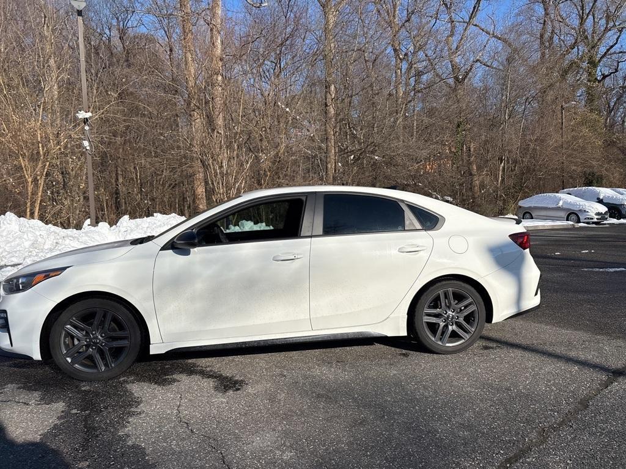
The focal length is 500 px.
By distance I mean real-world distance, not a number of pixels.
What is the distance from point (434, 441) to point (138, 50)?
64.6 feet

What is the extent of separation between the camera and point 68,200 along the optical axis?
1717cm

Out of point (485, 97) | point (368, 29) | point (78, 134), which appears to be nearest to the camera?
point (78, 134)

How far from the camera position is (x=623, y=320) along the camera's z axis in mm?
5824

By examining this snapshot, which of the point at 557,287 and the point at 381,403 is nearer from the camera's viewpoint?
the point at 381,403

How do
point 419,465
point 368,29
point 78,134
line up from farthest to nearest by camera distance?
point 368,29 > point 78,134 > point 419,465

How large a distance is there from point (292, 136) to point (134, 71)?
262 inches

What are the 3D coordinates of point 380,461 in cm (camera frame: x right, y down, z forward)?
(40, 134, 296)

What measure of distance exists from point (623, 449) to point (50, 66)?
1682cm

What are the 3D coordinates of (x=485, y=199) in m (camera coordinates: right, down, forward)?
(8.88, -1.81, 25.89)

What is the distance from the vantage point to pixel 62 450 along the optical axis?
315 cm

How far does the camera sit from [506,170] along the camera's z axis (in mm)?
28078

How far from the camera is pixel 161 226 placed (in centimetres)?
1339

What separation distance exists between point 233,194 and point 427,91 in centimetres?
1259

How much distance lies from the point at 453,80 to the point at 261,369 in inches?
956

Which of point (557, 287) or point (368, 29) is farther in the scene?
point (368, 29)

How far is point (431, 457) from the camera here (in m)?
3.00

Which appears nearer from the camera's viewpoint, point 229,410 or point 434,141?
point 229,410

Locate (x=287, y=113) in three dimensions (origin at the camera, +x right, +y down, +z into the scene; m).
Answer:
(-0.86, -3.99, 16.58)

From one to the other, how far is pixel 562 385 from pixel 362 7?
20501mm

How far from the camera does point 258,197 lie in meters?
4.72

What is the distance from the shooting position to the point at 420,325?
4.69 m

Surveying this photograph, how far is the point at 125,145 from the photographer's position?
1934 cm
